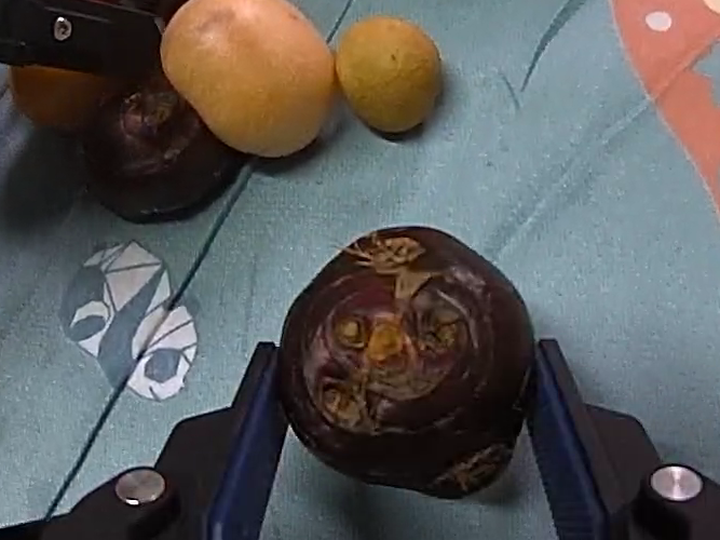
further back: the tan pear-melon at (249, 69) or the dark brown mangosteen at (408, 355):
The tan pear-melon
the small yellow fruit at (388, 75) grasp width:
0.025m
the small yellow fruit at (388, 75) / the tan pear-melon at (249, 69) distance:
0.032m
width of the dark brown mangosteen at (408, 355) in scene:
0.042m
